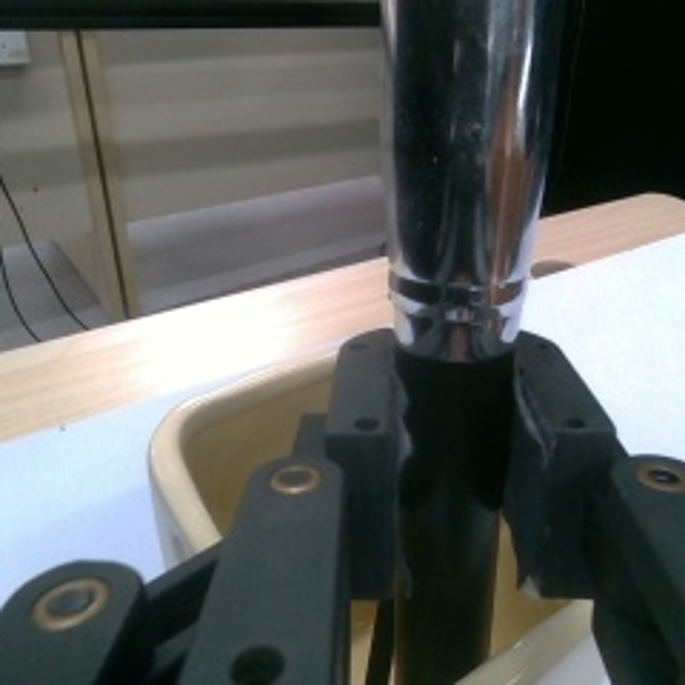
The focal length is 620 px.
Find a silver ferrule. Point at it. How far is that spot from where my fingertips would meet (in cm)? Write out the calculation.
Where the fingertips would meet: at (438, 383), depth ≈ 11.4 cm
Silver ferrule: at (472, 49), depth ≈ 6.7 cm
Ahead = object depth − fingertip depth = 6.7 − 11.4 = -4.7 cm
Right of the fingertips ≈ 0.0 cm
Down from the fingertips ≈ -3.9 cm
Straight-line distance = √(ahead² + right² + down²) = √((-4.7)² + 0.0² + (-3.9)²) = 6.1 cm
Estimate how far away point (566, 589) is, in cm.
7.9
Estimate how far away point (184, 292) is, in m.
1.545
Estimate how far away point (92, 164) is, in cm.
124.1
